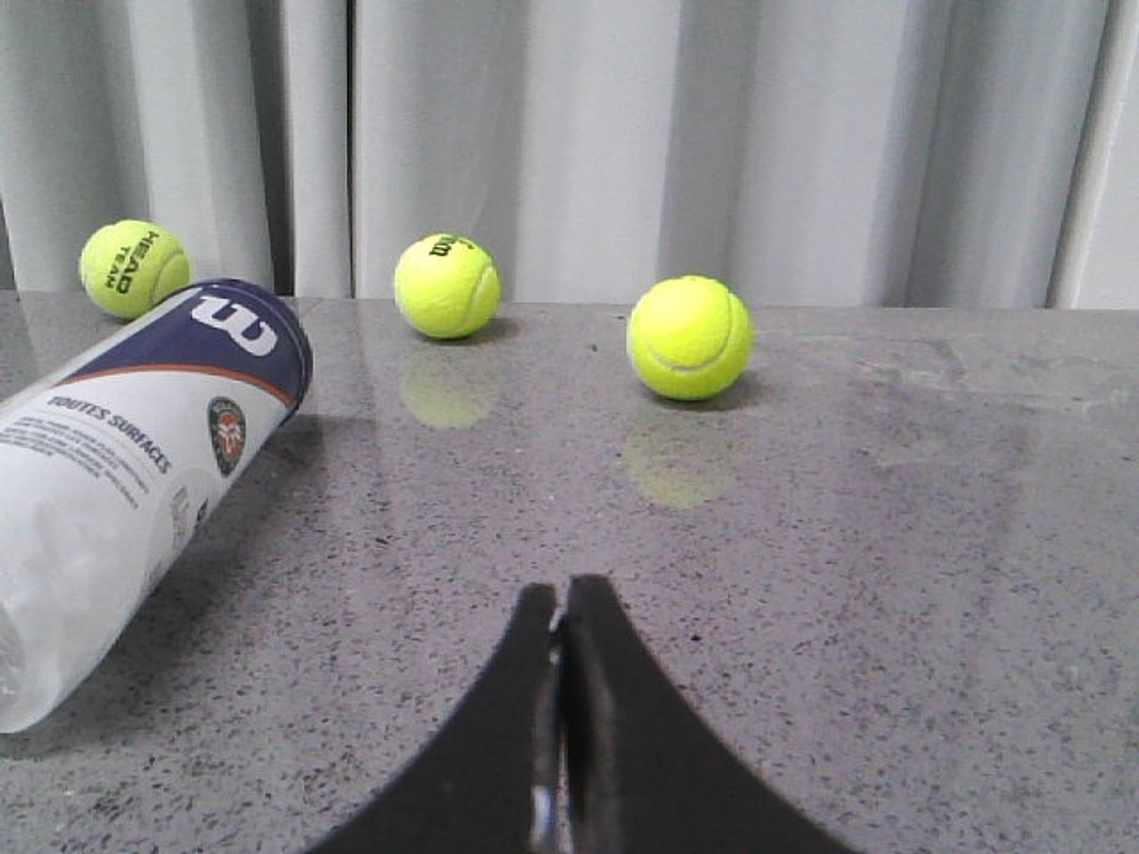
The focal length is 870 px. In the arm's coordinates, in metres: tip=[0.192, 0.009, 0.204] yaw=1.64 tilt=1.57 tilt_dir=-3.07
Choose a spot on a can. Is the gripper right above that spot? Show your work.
Can: at (129, 443)
Where the gripper would land: below the image
Gap right in the image ≈ -0.138 m
Gap up in the image ≈ 0.147 m
Image right, in the arm's axes = (cos(yaw), sin(yaw)) = (cos(1.64), sin(1.64)) = (-0.069, 0.998)
Image up, in the arm's axes = (-sin(yaw), cos(yaw)) = (-0.998, -0.069)
Move = gap right × image right + gap up × image up = -0.138 × (-0.069, 0.998) + 0.147 × (-0.998, -0.069) = (-0.137, -0.148) m
Goal = tip + move = (0.192, 0.009) + (-0.137, -0.148) = (0.055, -0.139) m
Distance to move = √((-0.137)² + (-0.148)²) = 0.202 m
Lined up (within 0.02 m)? 0.202 ≥ 0.02, so no
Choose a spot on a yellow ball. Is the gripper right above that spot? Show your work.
Yellow ball: at (689, 328)
Where the gripper would land: below the image
Gap right in the image ≈ 0.054 m
Gap up in the image ≈ 0.331 m
Image right, in the arm's axes = (cos(yaw), sin(yaw)) = (cos(1.64), sin(1.64)) = (-0.069, 0.998)
Image up, in the arm's axes = (-sin(yaw), cos(yaw)) = (-0.998, -0.069)
Move = gap right × image right + gap up × image up = 0.054 × (-0.069, 0.998) + 0.331 × (-0.998, -0.069) = (-0.334, 0.031) m
Goal = tip + move = (0.192, 0.009) + (-0.334, 0.031) = (-0.142, 0.040) m
Distance to move = √((-0.334)² + 0.031²) = 0.335 m
Lined up (within 0.02 m)? 0.335 ≥ 0.02, so no
